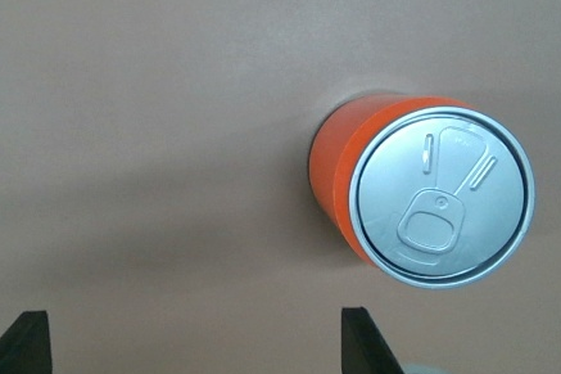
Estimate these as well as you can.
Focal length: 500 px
- Determine whether the grey pull-tab lid is narrower than 8.1 centimetres. True or false?
- False.
- distance camera the grey pull-tab lid
Answer in a sentence.
- The range from the camera to the grey pull-tab lid is 44.2 centimetres.
